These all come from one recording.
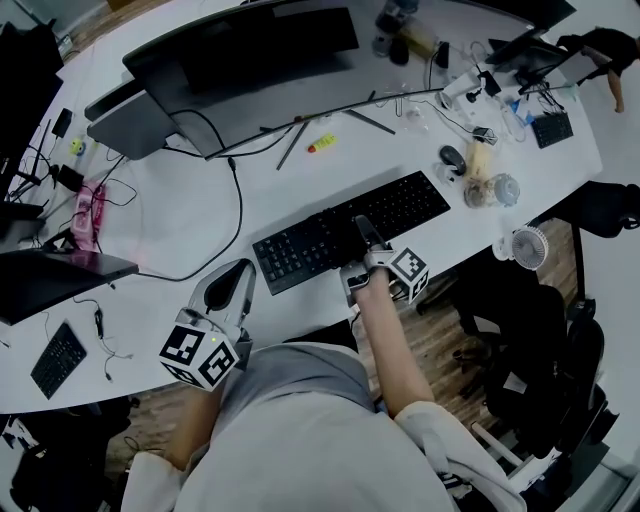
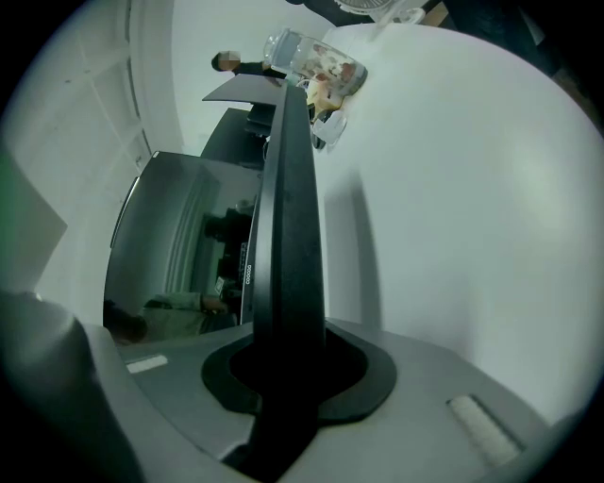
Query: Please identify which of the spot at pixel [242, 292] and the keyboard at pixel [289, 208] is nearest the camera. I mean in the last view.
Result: Looks like the keyboard at pixel [289, 208].
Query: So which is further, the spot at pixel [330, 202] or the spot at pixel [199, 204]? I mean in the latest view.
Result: The spot at pixel [199, 204] sits farther back.
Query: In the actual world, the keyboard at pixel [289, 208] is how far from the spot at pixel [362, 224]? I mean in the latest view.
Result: Looks like 121mm.
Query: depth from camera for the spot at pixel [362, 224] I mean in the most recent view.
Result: It's 168mm away.
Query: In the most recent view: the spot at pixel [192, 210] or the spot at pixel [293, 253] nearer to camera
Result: The spot at pixel [293, 253], it seems.
